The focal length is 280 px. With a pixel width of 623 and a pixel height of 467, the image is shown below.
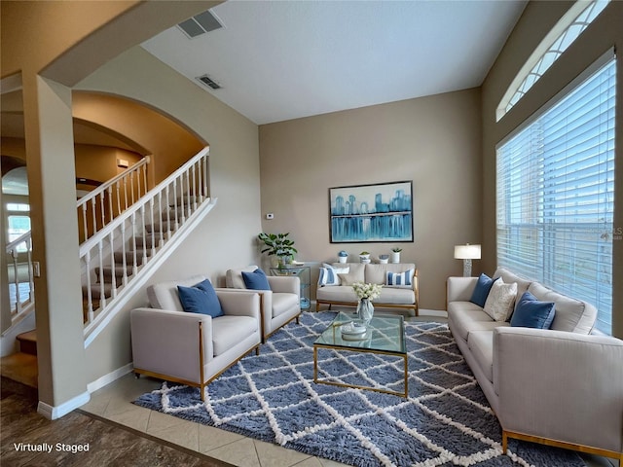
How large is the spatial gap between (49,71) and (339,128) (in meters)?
3.79

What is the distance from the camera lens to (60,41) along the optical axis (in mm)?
1903

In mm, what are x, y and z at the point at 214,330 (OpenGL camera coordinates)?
(-897, -897, -2607)

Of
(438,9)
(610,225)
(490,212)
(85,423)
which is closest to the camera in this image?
(610,225)

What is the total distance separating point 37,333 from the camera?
218cm

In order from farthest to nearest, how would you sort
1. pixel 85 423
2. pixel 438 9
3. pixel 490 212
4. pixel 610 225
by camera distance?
1. pixel 490 212
2. pixel 438 9
3. pixel 85 423
4. pixel 610 225

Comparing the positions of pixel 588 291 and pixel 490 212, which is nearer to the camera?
pixel 588 291

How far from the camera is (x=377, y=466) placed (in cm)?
161

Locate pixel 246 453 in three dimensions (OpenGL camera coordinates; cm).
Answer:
(-40, -136, -174)

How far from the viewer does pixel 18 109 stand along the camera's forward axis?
3.23 m

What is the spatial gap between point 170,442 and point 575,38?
13.0 feet

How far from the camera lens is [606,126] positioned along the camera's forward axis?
178 cm

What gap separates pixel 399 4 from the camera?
253cm

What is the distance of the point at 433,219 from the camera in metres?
4.46

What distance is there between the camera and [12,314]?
323cm

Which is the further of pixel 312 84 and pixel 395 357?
pixel 312 84

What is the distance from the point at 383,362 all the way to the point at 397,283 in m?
1.67

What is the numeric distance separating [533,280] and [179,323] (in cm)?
337

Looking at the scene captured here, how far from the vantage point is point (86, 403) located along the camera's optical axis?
2.31m

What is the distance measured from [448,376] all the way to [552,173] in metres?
2.03

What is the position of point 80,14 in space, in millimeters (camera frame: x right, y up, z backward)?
(-1462, 1388, -1780)

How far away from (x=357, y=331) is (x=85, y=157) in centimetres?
657

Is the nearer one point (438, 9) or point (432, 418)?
point (432, 418)
